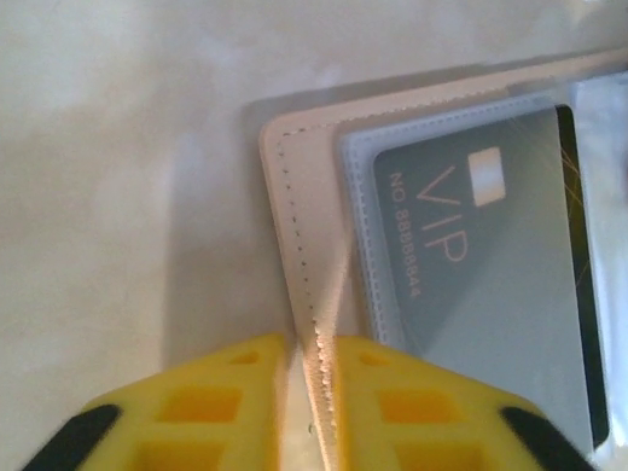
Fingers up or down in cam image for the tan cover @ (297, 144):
up
